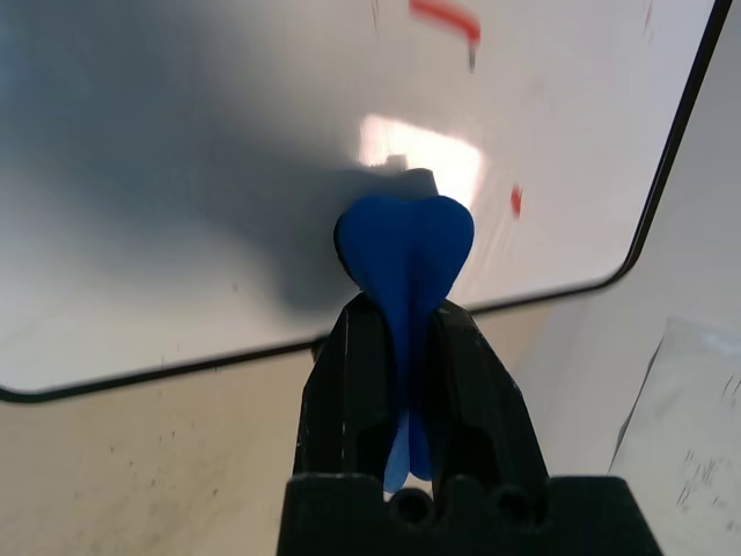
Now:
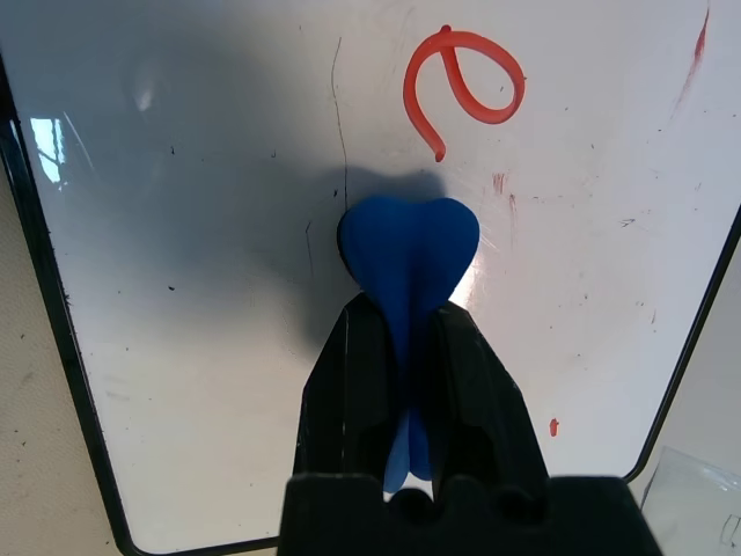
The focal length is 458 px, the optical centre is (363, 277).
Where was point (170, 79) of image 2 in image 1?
out of view
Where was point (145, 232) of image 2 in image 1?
out of view
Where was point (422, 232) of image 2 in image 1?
moved
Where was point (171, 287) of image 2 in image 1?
out of view
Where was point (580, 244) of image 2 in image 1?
out of view
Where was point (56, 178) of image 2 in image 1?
out of view
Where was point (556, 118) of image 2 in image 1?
out of view
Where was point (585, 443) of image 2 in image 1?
[555, 225]
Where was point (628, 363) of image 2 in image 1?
[605, 96]
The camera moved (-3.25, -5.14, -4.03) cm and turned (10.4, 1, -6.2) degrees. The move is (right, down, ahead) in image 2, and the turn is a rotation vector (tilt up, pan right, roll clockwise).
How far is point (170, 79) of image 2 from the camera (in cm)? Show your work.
In image 1: out of view, so can't triangulate
Depth by eye ≈ 10.4 cm
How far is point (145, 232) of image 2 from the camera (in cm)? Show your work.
In image 1: out of view, so can't triangulate
Depth by eye ≈ 11.6 cm
